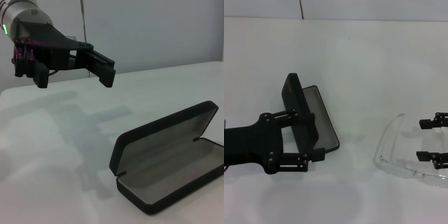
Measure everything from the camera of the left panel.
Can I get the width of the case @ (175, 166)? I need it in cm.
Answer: Just about 10.0 cm.
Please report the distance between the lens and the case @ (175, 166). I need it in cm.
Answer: Maybe 43.3 cm.
